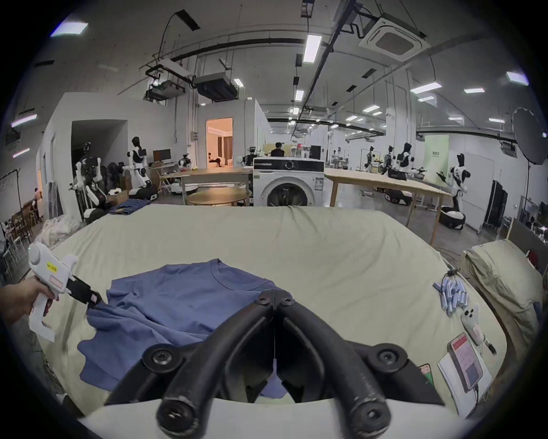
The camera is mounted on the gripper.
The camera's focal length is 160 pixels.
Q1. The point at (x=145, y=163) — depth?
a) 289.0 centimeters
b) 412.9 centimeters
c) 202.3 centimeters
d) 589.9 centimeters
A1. a

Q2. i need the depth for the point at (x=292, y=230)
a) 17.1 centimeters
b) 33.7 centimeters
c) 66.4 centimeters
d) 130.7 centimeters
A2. c

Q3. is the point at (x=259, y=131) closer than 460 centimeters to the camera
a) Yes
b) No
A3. b

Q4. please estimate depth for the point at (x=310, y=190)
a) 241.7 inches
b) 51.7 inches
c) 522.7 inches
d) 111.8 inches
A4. b

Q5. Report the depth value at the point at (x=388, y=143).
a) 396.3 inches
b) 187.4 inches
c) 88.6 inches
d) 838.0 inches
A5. b

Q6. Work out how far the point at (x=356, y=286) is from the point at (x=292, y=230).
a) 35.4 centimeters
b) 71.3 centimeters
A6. a

